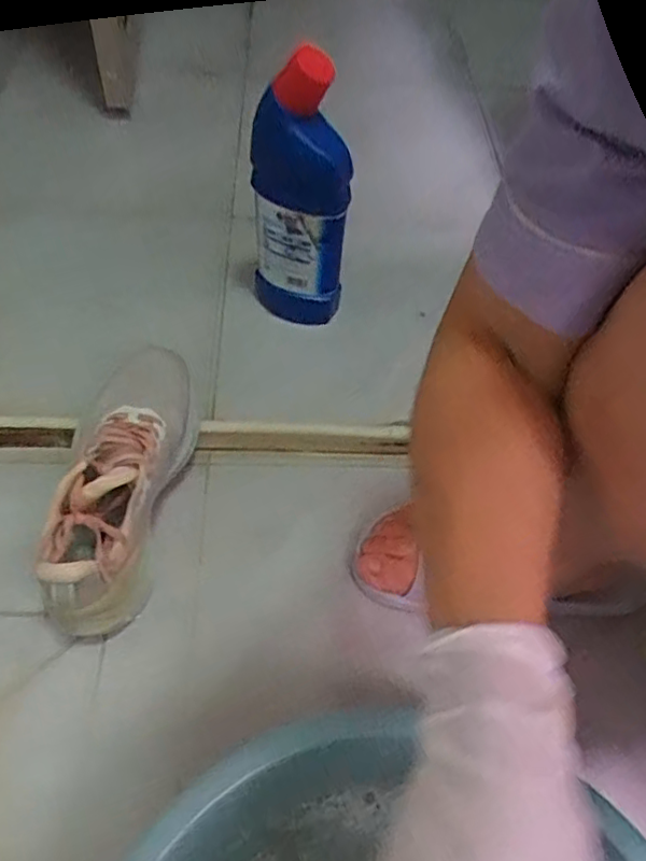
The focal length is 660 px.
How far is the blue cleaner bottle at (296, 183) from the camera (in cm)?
70.4
